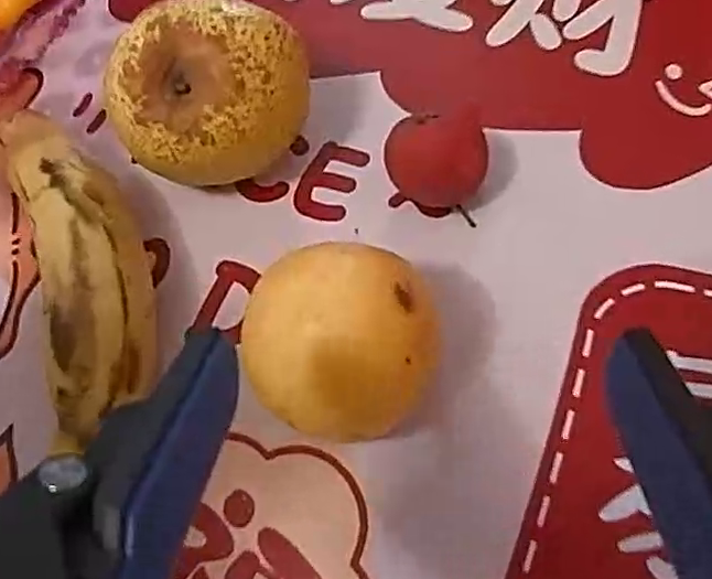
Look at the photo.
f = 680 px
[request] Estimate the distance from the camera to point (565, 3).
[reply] 26.0 cm
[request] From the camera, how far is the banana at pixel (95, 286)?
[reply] 18.9 cm
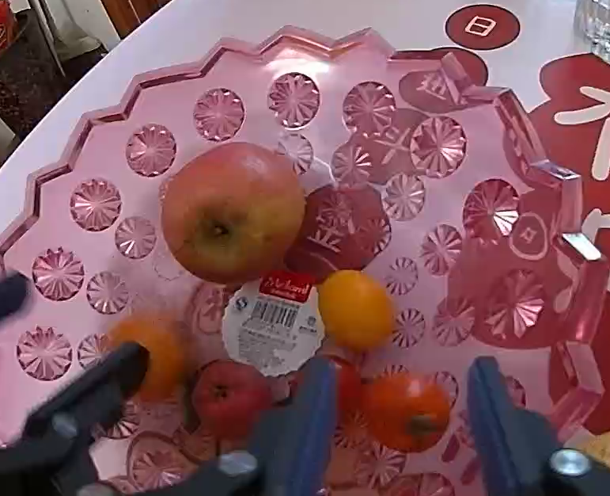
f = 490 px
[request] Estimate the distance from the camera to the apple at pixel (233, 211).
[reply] 20.5 cm
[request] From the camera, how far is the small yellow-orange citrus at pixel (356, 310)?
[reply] 19.8 cm
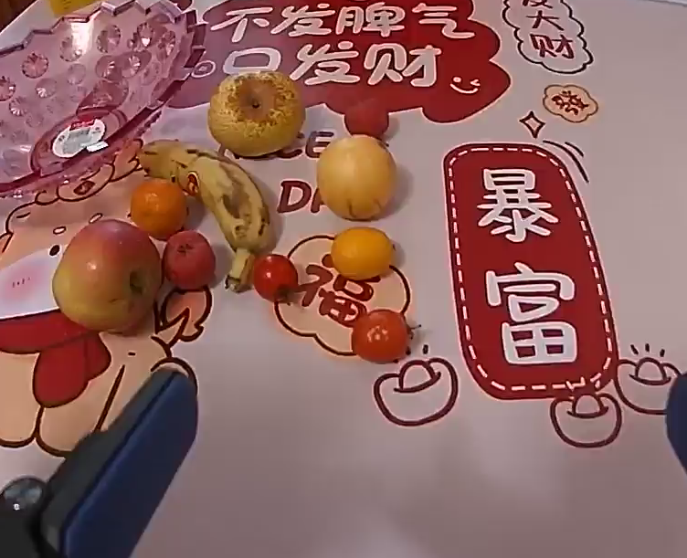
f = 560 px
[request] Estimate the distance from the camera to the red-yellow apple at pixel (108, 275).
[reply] 28.9 cm
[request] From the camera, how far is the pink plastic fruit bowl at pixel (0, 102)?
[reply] 44.9 cm
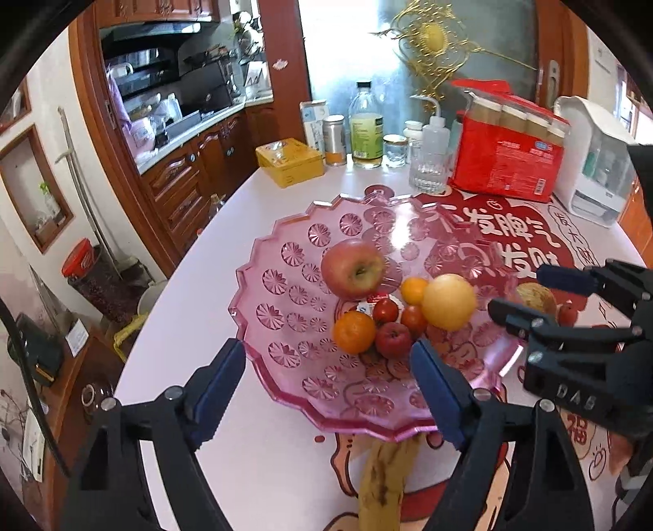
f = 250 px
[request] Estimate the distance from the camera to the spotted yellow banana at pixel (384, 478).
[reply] 13.3 cm
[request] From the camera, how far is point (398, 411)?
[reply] 14.6 cm
